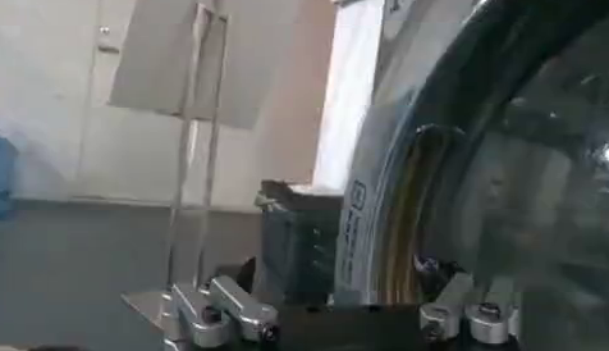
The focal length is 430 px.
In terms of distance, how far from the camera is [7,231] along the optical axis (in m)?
2.169

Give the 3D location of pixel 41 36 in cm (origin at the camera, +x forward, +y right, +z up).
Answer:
(276.5, -170.5, 90.0)

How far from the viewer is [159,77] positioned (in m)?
1.320

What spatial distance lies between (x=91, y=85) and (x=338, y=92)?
1847 millimetres

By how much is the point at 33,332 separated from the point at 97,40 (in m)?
2.222

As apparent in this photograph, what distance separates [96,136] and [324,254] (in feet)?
6.900

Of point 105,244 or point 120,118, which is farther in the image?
point 120,118

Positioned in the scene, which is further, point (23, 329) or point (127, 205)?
point (127, 205)

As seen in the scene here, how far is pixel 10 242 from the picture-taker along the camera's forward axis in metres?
2.018

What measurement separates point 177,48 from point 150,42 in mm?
85

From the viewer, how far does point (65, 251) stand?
198.5 cm

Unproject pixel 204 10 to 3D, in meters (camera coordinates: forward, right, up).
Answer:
(1.311, -0.311, 0.509)

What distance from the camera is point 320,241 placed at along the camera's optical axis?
1.618 metres

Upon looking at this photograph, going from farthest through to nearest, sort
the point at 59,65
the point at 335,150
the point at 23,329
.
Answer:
the point at 59,65 → the point at 335,150 → the point at 23,329

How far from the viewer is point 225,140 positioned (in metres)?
3.212

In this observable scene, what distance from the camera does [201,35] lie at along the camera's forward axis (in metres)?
1.333

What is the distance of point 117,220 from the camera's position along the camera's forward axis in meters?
2.707

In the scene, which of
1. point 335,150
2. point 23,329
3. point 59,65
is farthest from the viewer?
point 59,65

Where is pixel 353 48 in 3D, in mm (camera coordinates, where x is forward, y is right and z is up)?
(1953, 230, 591)

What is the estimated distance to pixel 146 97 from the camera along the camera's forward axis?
132.5cm

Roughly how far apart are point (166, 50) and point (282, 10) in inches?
17.05

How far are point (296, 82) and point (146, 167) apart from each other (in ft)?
4.248

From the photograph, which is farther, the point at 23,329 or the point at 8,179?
the point at 8,179
